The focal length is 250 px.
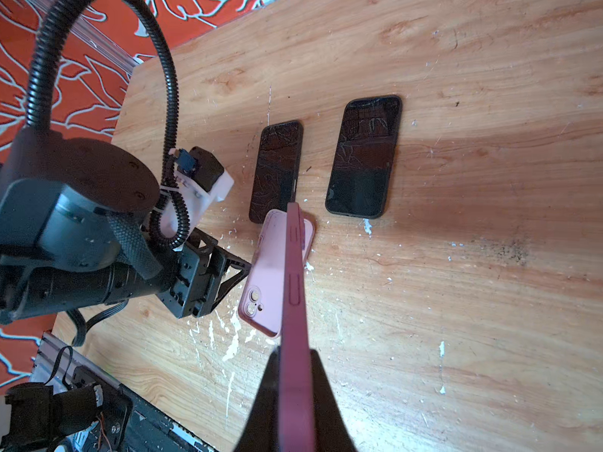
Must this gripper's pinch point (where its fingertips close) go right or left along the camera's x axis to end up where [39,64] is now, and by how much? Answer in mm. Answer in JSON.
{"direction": "left", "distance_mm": 131}

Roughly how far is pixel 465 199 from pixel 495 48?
169 mm

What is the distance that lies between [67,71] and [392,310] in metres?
0.917

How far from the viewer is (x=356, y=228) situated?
1.028 ft

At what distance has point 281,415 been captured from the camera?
6.1 centimetres

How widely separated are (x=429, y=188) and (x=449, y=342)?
147mm

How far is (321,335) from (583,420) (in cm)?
21.5

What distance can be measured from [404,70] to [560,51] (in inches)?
5.75

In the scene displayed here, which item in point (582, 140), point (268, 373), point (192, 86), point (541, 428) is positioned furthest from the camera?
point (192, 86)

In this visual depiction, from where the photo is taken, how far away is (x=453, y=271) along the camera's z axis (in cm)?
25.9

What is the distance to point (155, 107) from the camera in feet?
2.015

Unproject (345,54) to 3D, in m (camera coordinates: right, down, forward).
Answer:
(0.067, -0.244, 0.380)

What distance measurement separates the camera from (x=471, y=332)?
0.242m

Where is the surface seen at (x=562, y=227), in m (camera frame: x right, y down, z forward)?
(0.228, 0.001, 0.229)

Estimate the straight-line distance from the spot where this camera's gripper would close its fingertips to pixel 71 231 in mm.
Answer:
147

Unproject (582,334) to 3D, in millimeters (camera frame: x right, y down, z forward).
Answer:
(222, 80, 210)

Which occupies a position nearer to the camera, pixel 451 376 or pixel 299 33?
pixel 451 376

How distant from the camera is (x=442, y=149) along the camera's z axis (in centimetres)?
28.8

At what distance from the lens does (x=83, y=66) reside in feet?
2.165

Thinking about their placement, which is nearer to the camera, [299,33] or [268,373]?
[268,373]

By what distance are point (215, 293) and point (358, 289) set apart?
0.521ft

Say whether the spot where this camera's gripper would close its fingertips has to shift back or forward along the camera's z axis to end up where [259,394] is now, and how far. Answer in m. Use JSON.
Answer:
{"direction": "back", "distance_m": 0.023}

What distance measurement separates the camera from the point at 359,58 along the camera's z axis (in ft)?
1.201

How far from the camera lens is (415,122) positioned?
30.8cm

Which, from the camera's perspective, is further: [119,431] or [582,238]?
[119,431]

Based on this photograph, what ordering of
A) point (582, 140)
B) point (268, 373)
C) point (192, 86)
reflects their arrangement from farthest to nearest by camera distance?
point (192, 86)
point (582, 140)
point (268, 373)

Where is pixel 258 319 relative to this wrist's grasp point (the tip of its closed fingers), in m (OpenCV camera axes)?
(-0.055, 0.071, 0.252)
